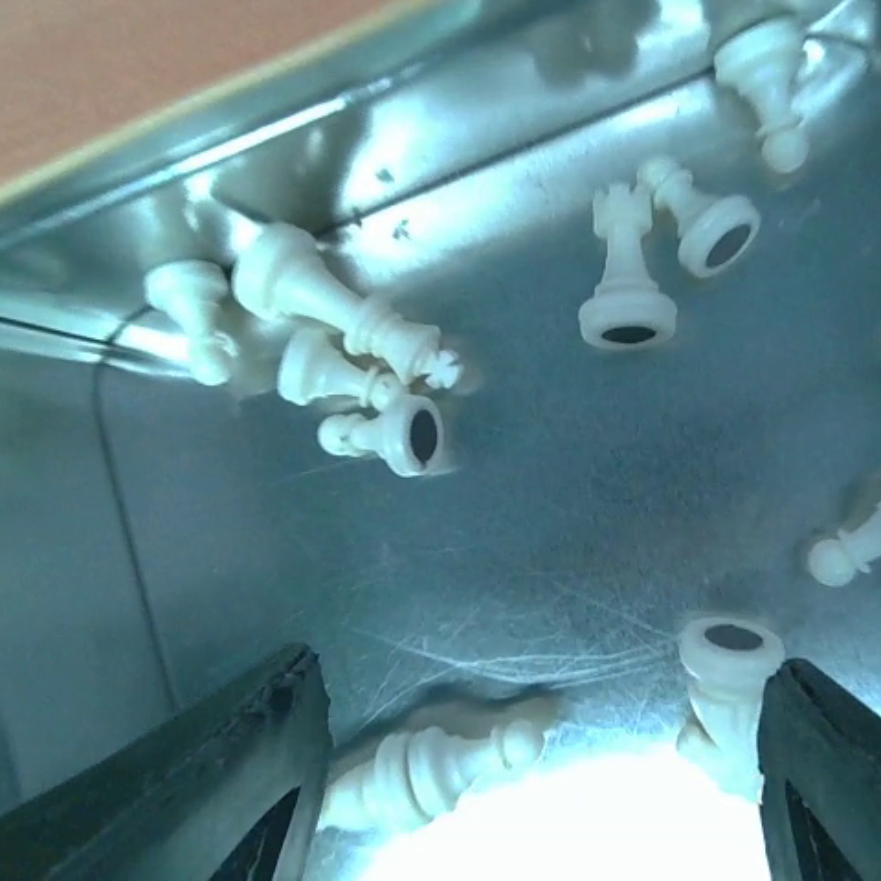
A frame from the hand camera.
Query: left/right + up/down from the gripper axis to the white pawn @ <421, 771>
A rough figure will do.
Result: 2 centimeters to the left; 4 centimeters down
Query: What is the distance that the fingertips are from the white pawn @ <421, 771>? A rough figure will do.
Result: about 5 centimeters
